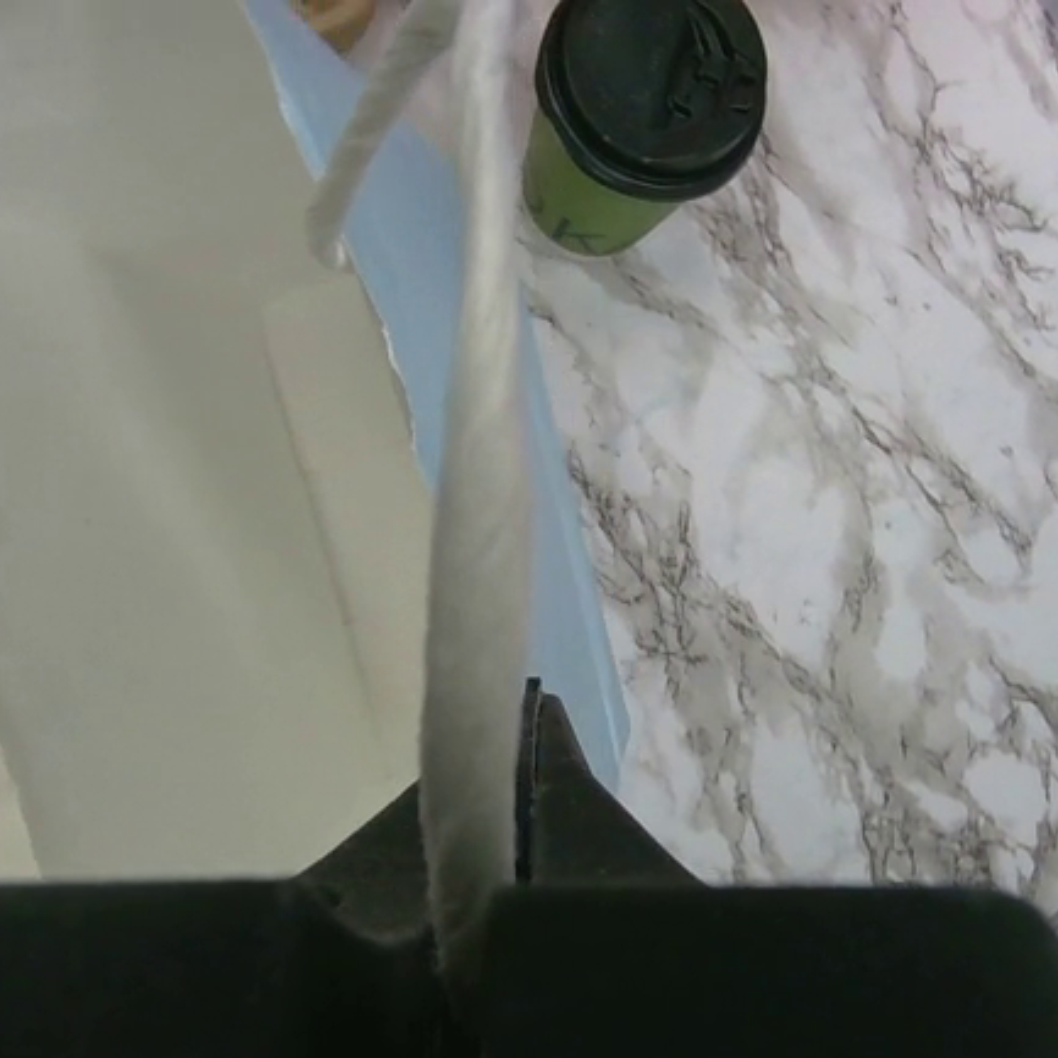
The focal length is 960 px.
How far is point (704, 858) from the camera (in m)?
0.467
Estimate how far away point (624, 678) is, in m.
0.460
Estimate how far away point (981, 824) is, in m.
0.505
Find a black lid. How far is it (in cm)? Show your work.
Pixel: (646, 84)
Opposite edges: (541, 101), (763, 101)
Size in the image = 763 - 541 = 222 px
True size ≈ 8.4 cm
Depth = focal length × true size / size in the image = 960 × 8.4 / 222 = 36.3 cm
